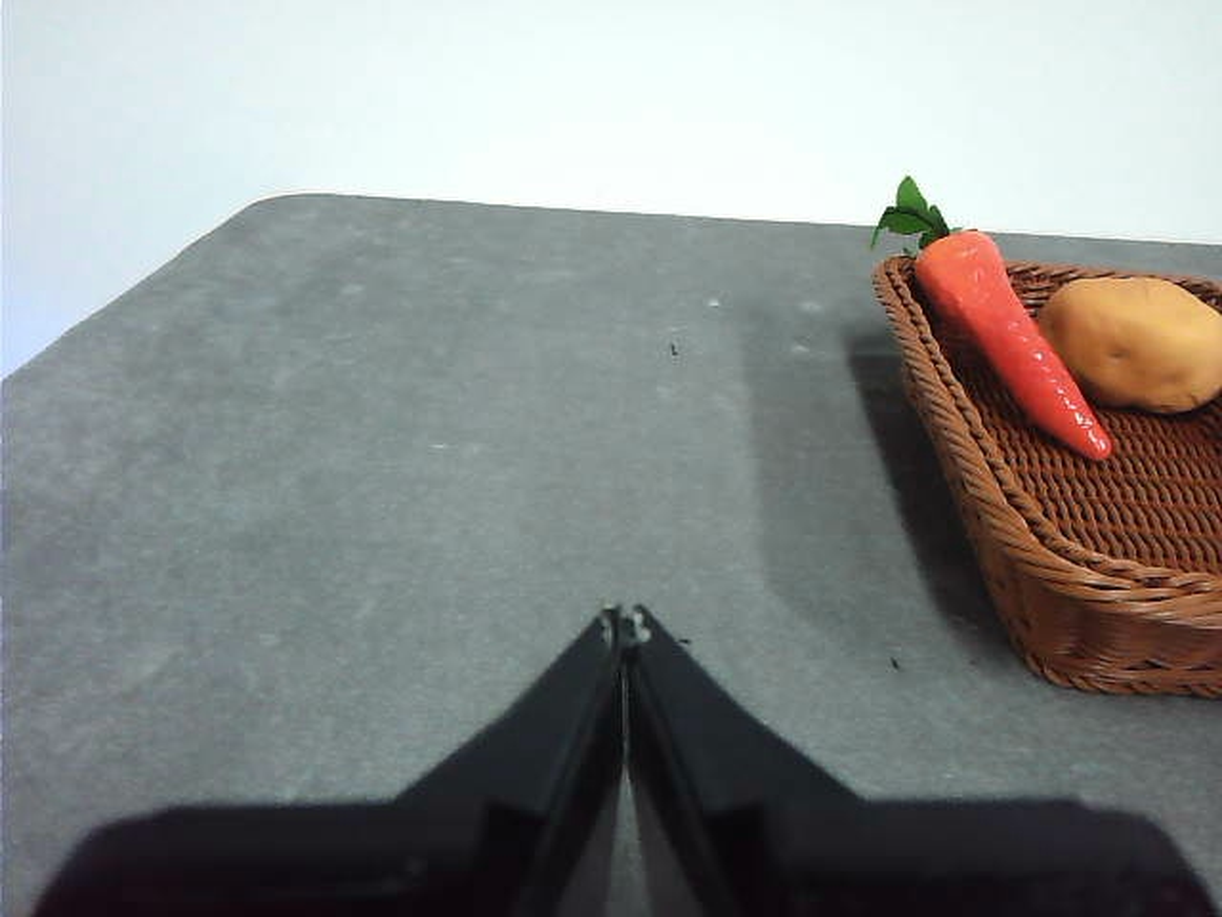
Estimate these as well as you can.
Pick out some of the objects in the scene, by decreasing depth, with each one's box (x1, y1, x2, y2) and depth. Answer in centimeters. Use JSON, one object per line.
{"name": "red carrot", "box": [874, 178, 1111, 460], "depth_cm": 42.9}
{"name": "brown wicker basket", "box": [874, 256, 1222, 697], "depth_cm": 24.2}

